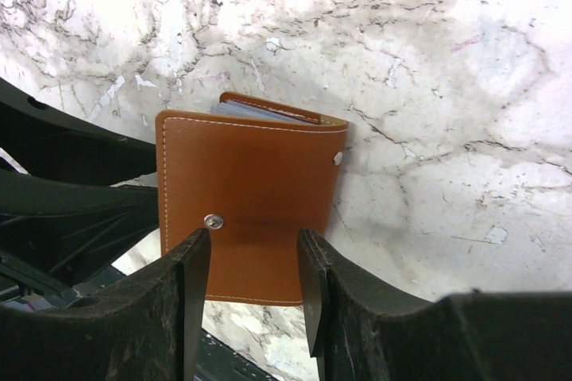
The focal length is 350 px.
Question: What's the approach distance from the fingertips to the card holder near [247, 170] in centimeters?
Answer: 2.3 centimetres or so.

Question: How far must the arm move sideways so the gripper is aligned with the card holder in centimeters?
Answer: For the card holder: 0.3 centimetres to the left.

